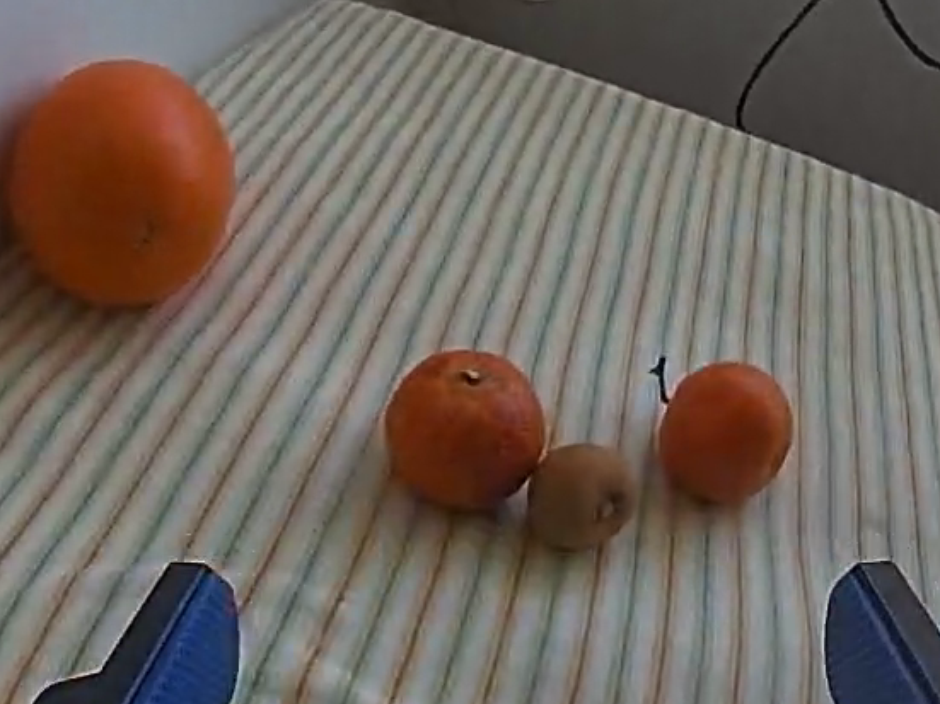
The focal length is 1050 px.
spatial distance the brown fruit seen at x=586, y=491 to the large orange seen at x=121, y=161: 14.1 centimetres
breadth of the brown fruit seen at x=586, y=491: 2.5 centimetres
